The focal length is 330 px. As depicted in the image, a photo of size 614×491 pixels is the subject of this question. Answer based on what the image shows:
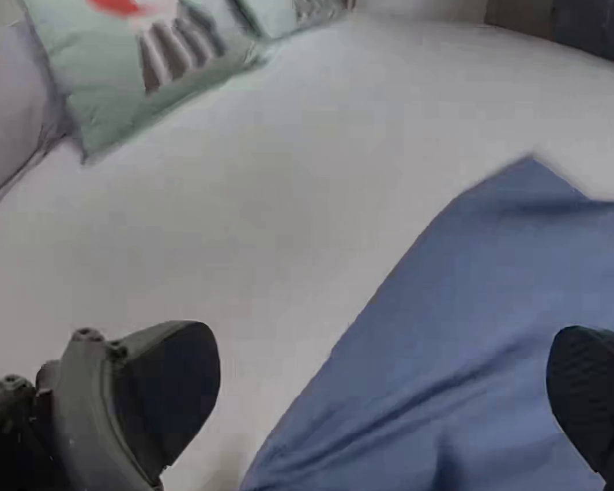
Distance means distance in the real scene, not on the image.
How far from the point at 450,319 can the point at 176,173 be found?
0.334 metres

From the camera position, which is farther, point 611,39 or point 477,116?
point 611,39

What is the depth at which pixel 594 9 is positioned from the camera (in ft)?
4.446

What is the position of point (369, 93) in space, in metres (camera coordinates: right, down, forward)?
(0.099, -0.254, 0.498)

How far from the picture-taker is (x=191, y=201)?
34.4 cm

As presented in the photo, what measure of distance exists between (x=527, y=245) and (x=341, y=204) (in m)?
0.190

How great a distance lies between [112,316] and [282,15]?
80.1 cm

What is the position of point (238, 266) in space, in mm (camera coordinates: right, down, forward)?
(-60, 19, 289)

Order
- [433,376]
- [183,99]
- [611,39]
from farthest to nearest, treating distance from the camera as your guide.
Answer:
[611,39] > [183,99] > [433,376]

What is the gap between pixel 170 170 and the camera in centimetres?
38.1

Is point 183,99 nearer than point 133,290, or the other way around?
point 133,290

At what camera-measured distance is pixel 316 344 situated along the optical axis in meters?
0.237

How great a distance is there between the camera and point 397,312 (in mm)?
243

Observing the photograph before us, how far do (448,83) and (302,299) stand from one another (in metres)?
0.509

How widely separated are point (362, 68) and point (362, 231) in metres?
0.437

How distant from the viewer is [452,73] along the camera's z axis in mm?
560

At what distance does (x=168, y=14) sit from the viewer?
0.436 metres

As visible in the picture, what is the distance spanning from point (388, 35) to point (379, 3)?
75.43 inches

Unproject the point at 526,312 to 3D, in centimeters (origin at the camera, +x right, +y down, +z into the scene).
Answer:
(17.0, 6.3, 22.2)

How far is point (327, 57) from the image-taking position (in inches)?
24.60

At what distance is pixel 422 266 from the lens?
0.877 feet

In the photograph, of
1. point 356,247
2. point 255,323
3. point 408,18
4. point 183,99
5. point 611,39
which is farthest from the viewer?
point 611,39

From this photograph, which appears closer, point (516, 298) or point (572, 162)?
point (516, 298)
